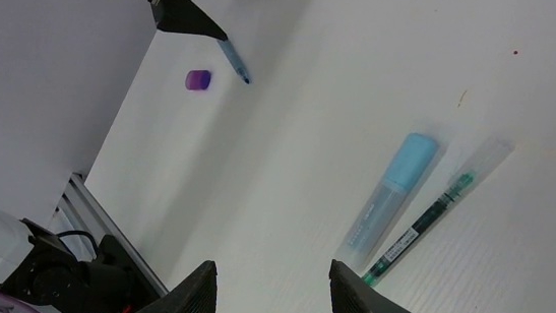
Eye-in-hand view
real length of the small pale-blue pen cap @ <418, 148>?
4.1 centimetres
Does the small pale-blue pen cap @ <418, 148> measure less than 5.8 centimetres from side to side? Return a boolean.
true
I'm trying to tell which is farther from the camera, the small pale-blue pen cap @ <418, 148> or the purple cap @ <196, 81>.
the purple cap
